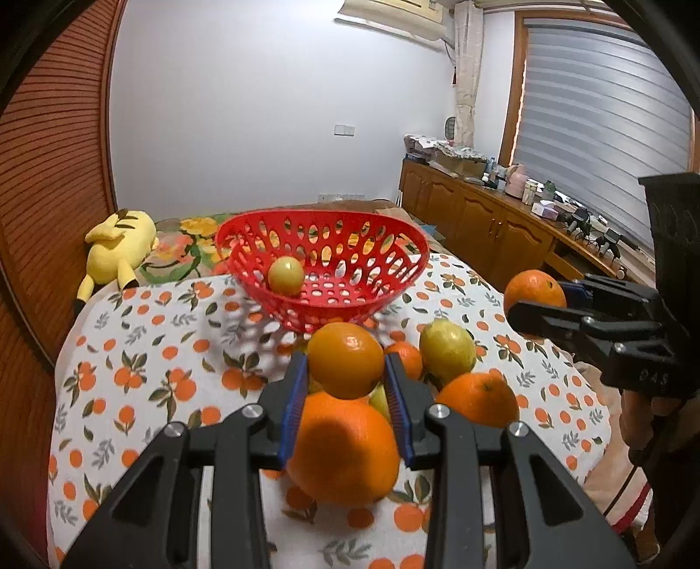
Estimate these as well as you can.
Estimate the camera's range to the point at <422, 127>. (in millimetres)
~2093 mm
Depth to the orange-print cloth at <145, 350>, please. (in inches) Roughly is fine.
~10 in
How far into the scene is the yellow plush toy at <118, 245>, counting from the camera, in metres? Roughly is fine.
~0.64 m
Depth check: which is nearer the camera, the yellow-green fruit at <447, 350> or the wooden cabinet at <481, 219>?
the yellow-green fruit
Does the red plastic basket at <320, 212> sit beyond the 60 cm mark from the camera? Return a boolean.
false
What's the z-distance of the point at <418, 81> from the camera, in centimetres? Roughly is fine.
~179 cm
